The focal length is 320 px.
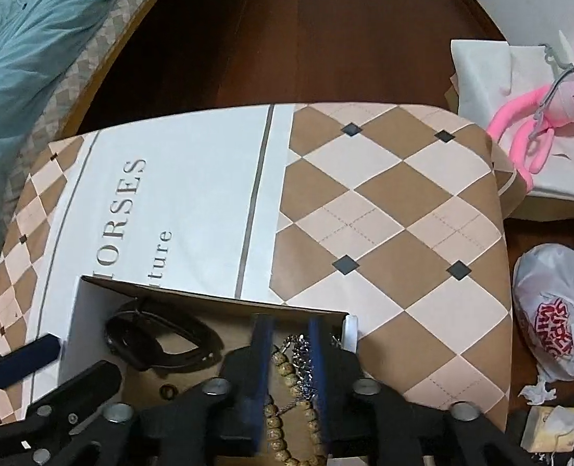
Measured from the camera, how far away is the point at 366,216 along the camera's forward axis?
0.769 ft

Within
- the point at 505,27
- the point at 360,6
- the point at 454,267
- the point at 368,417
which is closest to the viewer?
the point at 368,417

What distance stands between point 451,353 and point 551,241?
2.070 ft

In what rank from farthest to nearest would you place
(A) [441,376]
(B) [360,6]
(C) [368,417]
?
(B) [360,6] > (A) [441,376] > (C) [368,417]

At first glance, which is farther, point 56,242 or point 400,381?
point 56,242

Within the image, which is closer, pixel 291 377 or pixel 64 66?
pixel 291 377

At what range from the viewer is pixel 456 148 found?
0.789 ft

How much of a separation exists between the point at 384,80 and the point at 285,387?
3.013 feet

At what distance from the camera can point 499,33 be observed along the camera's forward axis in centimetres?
77.7

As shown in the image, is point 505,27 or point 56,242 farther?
point 505,27

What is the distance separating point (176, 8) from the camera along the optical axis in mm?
1301

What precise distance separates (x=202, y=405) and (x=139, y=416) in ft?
0.058

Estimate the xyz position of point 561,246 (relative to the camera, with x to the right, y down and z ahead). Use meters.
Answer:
(0.577, 0.023, 0.493)

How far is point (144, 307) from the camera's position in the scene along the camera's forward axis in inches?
7.56

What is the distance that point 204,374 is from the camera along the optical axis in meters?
0.211

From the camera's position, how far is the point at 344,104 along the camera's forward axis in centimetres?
27.7

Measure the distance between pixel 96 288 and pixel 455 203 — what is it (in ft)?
0.889

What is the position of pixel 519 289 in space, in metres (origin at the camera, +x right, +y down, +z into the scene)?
(0.461, 0.108, 0.510)

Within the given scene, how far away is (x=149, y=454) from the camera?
0.063 meters

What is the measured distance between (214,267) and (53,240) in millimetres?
212

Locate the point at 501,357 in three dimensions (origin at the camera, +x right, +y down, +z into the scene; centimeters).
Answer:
(15.1, 8.7, 17.6)

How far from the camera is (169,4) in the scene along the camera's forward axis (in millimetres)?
1341

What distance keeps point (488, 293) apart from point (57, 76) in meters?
0.692
